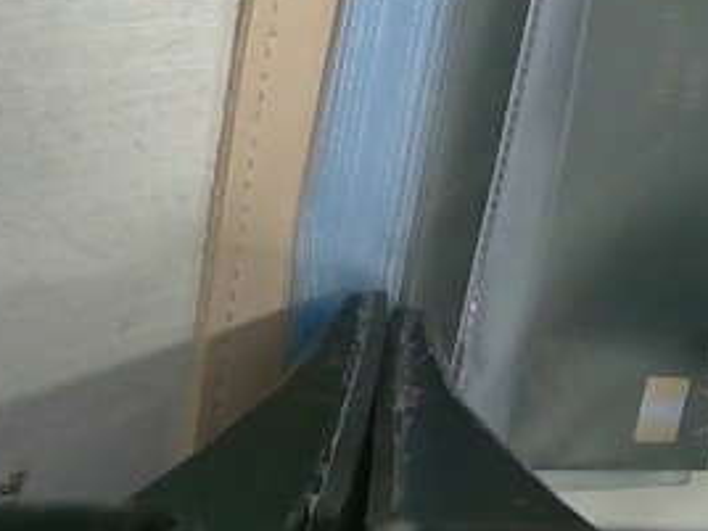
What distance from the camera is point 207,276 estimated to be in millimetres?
138

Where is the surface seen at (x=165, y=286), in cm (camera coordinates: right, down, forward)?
(-2.4, 0.3, 13.4)

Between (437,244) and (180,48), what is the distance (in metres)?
0.049

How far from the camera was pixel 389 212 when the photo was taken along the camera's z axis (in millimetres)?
151

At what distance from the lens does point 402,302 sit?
0.507 ft

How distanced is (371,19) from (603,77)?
3.4cm

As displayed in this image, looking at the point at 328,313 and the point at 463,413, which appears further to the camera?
the point at 328,313

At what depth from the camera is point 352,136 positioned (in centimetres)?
14.7

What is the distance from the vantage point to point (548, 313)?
0.152m

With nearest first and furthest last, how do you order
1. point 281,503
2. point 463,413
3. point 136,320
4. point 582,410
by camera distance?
point 281,503 < point 463,413 < point 136,320 < point 582,410

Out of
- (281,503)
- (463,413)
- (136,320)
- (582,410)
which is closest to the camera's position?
(281,503)

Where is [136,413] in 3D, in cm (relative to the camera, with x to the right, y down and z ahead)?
(-2.7, 1.9, 13.5)

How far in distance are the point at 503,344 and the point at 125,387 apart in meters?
0.054

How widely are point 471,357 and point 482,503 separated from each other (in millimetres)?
73

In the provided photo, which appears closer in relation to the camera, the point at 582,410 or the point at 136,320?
the point at 136,320

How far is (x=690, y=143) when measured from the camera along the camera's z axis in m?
0.154

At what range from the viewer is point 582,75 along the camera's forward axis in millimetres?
145

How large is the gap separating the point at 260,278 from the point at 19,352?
0.033 m

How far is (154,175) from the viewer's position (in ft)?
0.429

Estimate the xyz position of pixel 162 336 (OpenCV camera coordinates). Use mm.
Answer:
(-24, 9, 135)

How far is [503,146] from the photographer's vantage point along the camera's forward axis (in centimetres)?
14.7
